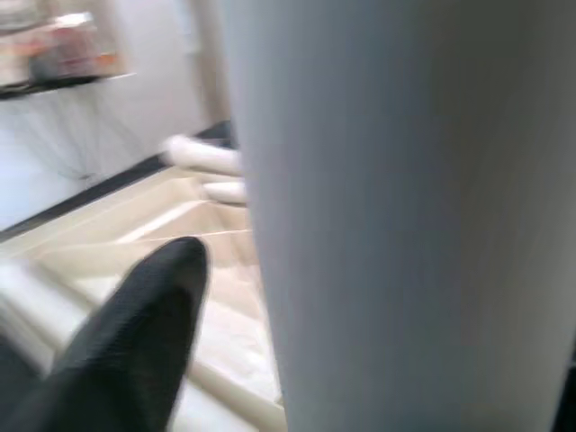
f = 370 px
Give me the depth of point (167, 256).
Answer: 8.1 centimeters from the camera.
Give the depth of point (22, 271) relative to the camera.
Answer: Roughly 28.5 centimeters.
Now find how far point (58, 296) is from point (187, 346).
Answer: roughly 23.6 centimeters
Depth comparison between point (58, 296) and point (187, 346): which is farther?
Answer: point (58, 296)
